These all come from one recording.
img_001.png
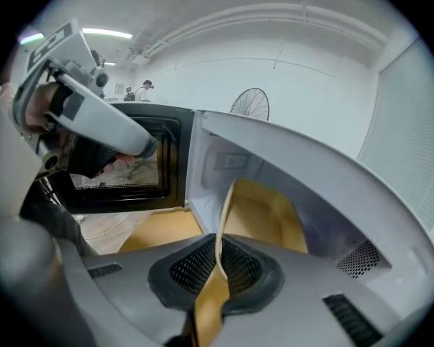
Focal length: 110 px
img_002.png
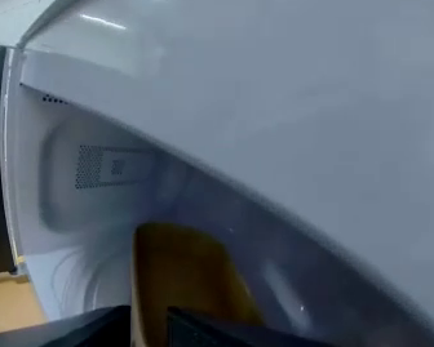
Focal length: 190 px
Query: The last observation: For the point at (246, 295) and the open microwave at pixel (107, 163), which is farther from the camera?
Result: the open microwave at pixel (107, 163)
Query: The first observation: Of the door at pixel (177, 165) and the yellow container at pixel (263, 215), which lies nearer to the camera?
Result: the yellow container
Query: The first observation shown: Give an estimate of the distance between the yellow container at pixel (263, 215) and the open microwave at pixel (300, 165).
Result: 130 millimetres
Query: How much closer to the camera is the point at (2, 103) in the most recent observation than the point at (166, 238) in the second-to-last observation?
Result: 123 millimetres
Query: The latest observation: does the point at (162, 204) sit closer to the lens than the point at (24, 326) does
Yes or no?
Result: no
